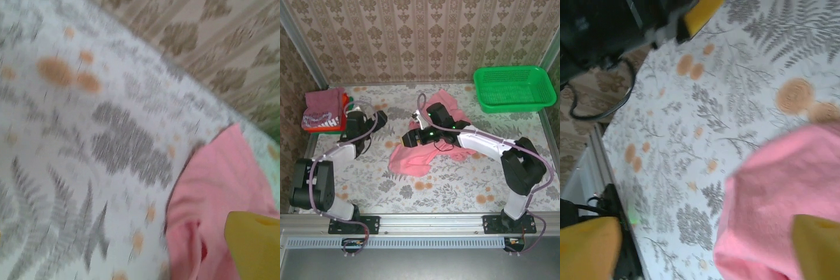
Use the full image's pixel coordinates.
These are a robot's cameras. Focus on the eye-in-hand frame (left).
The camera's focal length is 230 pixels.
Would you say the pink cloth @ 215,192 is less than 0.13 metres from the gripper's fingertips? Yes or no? no
